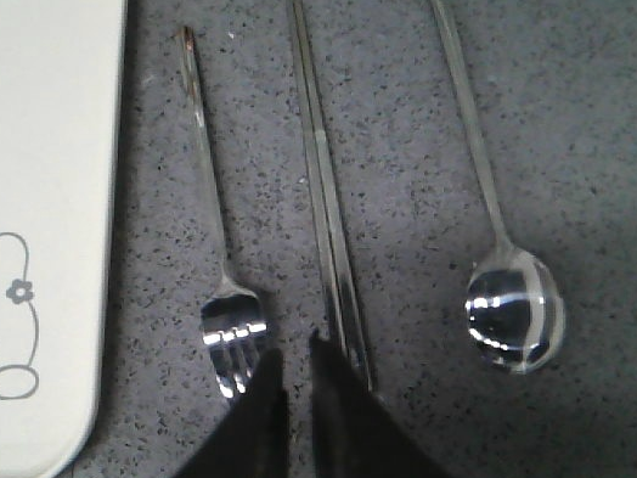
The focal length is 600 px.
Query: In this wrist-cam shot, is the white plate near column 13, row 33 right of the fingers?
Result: no
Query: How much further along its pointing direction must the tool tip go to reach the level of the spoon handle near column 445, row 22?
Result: about 0.199 metres
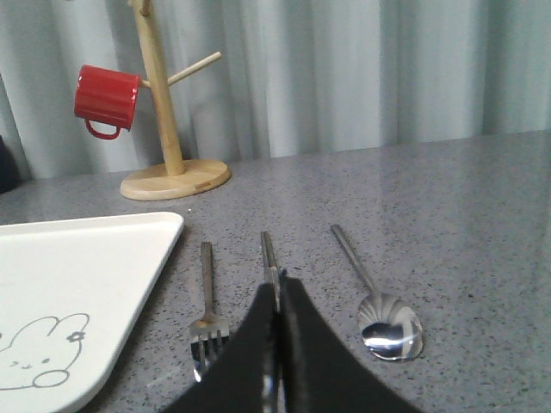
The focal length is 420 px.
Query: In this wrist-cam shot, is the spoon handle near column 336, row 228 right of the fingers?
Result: yes
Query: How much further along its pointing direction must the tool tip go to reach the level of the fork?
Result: about 0.111 metres
